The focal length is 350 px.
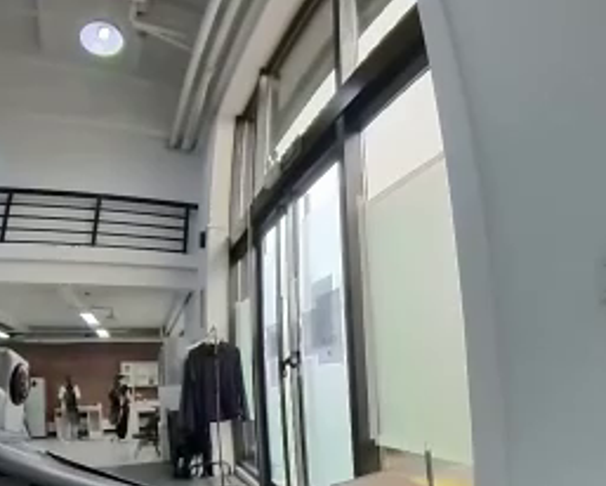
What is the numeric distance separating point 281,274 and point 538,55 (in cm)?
229.7

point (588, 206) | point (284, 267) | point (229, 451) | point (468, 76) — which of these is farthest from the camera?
point (229, 451)

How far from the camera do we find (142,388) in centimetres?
457.7

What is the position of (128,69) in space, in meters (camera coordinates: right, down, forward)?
(-2.660, -2.691, 5.303)

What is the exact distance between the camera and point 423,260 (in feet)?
4.853

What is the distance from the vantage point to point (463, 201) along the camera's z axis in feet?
2.826

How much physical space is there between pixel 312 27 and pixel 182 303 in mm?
3975

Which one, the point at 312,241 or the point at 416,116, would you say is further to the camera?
the point at 312,241

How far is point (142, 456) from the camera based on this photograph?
396.9 cm

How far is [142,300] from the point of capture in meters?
5.218

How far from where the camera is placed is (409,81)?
5.847 ft

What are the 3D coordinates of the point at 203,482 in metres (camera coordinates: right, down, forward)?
(-1.116, 2.381, 3.133)

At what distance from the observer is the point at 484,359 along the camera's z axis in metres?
0.704

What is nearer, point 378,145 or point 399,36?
point 399,36

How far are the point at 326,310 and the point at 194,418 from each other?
1.798 m

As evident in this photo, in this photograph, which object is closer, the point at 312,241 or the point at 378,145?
the point at 378,145

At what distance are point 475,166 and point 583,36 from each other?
1.305ft

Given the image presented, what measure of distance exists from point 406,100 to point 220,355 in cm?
242.0

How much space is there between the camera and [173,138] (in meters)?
5.691

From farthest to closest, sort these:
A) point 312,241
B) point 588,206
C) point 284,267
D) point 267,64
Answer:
point 267,64, point 284,267, point 312,241, point 588,206

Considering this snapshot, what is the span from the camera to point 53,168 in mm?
4874

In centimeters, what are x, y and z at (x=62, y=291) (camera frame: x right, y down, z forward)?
(-353.2, 54.7, 487.6)

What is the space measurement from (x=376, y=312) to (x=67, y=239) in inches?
188.40
